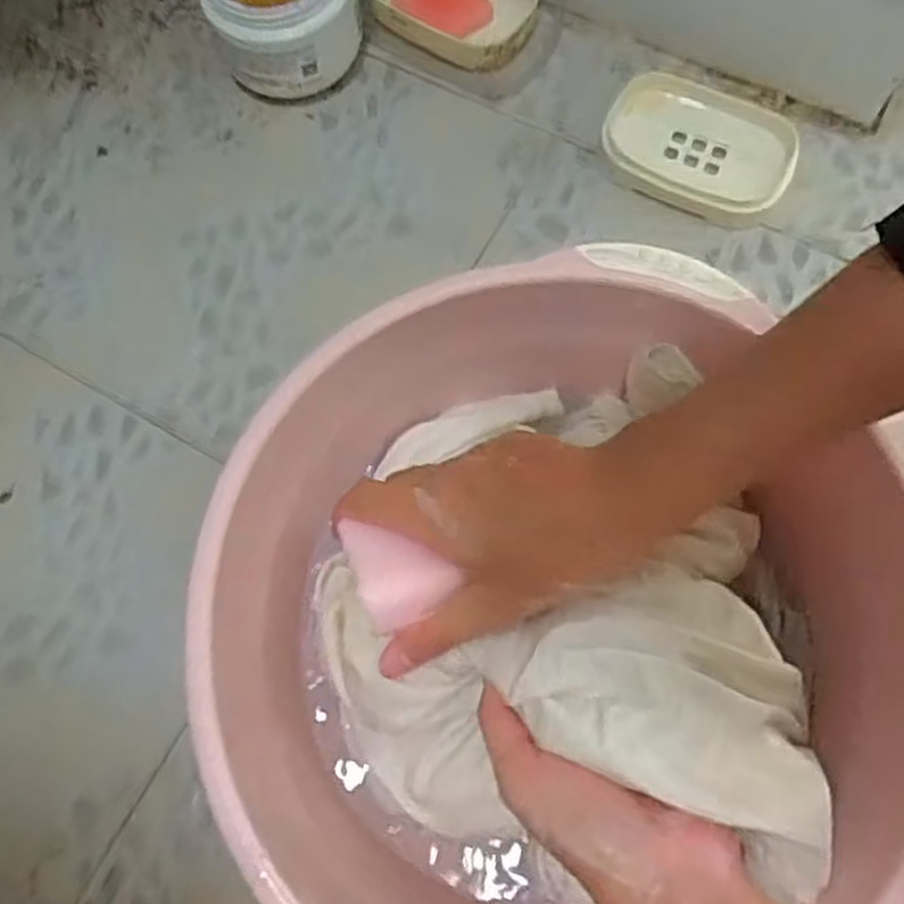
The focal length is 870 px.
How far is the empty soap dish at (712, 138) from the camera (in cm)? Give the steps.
Edges: (606, 115), (790, 183)
Physical size ≈ 12.9 cm
Apparent size = √((790 − 606)² + (183 − 115)²) = 196 px
Distance from the camera = focal length × physical size / apparent size = 870 × 12.9 / 196 = 57.3 cm
